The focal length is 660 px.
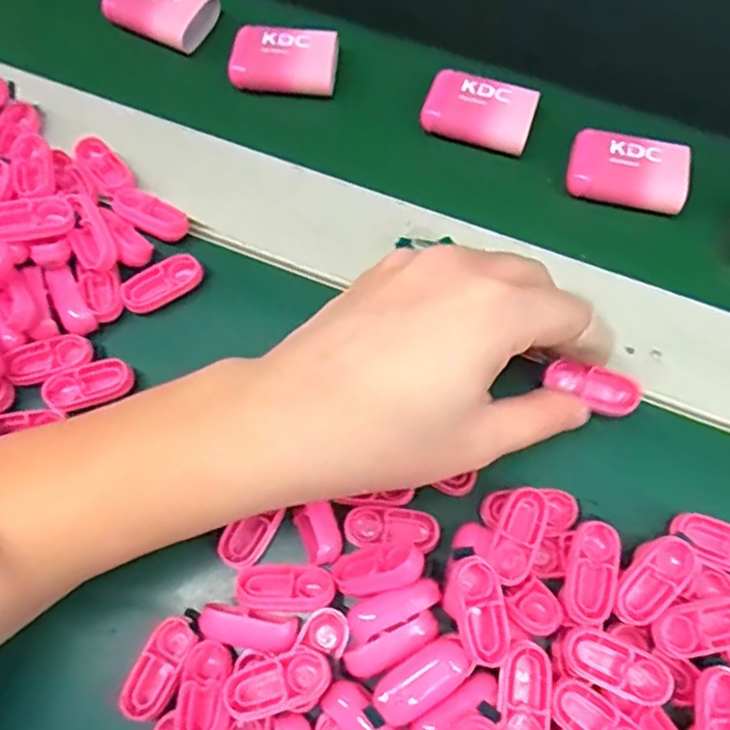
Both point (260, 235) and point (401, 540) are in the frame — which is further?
point (260, 235)

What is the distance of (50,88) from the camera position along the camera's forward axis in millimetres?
312

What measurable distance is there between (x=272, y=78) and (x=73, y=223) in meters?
0.124

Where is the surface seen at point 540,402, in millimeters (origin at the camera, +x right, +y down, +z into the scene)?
(61, 13, 231)

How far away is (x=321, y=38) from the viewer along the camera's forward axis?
32.3 centimetres

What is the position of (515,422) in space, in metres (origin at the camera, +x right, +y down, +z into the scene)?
(0.051, 0.019, 0.224)

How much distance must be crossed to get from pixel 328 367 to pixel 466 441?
4.8 centimetres

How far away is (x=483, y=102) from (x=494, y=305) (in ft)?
0.522

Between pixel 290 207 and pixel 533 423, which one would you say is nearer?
pixel 533 423

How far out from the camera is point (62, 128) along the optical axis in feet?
1.025

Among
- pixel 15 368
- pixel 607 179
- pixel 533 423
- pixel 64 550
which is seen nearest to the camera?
pixel 64 550

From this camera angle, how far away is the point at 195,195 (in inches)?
12.33

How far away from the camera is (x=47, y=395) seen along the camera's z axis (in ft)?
0.852

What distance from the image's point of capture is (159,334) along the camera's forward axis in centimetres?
28.3

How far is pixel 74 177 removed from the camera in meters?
0.294

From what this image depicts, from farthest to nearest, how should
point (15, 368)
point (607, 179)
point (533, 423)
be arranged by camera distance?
1. point (607, 179)
2. point (15, 368)
3. point (533, 423)

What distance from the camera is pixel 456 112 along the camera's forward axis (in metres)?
0.308

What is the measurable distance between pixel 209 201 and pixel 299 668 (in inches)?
8.15

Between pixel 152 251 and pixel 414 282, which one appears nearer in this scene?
pixel 414 282

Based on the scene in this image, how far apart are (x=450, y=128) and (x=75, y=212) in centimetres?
17.0

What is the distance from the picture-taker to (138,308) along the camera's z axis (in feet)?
0.897

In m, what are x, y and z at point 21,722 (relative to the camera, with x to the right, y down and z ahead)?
(-0.118, 0.123, 0.228)

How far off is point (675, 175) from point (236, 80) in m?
0.210
